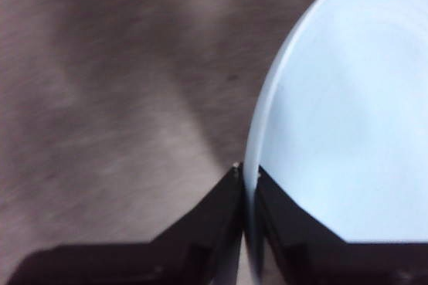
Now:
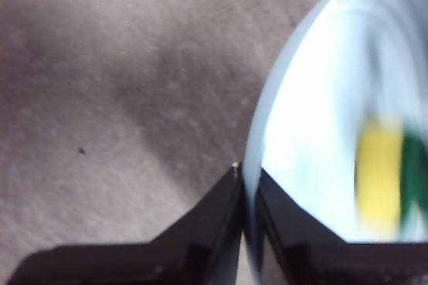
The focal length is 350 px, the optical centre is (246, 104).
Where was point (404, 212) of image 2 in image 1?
out of view
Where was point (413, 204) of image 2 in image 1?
out of view
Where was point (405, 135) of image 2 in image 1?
out of view
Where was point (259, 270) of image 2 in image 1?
on the gripper
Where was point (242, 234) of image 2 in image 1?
on the gripper
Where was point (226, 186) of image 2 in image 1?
on the gripper
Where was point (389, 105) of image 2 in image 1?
out of view
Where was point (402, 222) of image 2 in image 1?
out of view
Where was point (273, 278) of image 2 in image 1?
on the gripper
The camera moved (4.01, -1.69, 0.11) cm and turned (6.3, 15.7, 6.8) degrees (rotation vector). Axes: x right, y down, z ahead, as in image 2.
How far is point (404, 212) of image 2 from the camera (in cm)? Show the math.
Same point in image 1: out of view, so can't triangulate
Depth by eye ~ 18.4 cm
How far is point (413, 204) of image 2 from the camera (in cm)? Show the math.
Same point in image 1: out of view, so can't triangulate
Depth by eye ~ 18.8 cm
